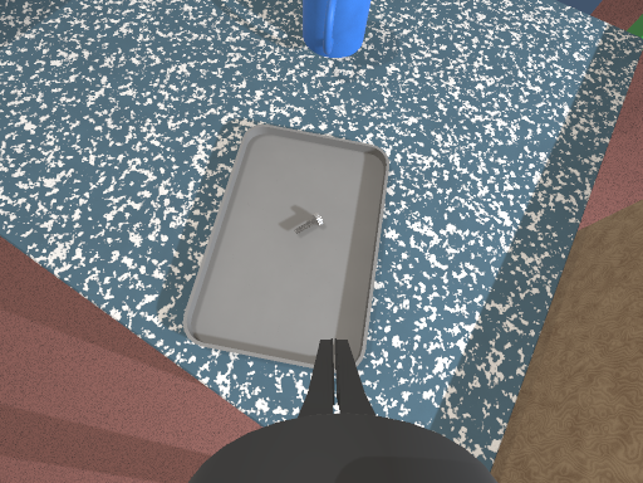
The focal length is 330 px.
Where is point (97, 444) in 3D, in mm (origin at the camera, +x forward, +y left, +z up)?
(1069, 728, -659)

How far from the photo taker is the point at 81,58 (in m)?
0.418

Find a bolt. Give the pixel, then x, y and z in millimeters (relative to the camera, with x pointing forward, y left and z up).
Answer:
(310,223), at (343, 11, 19)

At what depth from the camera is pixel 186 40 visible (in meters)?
0.439

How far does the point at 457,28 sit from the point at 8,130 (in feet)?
1.951

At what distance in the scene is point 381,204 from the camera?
0.354 m

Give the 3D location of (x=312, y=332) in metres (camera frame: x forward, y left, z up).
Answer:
(0.314, 0.009, -0.087)

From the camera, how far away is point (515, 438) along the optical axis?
25.84 inches

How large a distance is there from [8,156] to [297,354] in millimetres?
384

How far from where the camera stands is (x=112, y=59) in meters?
0.420

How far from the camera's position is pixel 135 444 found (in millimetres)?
1075

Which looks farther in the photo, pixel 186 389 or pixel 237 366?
pixel 186 389

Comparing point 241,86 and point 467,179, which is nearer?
point 467,179

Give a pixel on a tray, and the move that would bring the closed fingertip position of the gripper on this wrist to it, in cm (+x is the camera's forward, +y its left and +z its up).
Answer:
(281, 268), offset (19.2, 4.6, 1.7)

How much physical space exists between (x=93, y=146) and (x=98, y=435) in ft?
3.695

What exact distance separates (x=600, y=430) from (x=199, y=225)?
65.1 centimetres

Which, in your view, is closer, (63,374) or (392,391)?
(392,391)

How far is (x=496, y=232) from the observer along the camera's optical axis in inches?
14.43

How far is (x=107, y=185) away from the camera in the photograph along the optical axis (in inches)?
14.11

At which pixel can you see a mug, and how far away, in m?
[343, 25], 0.402 m
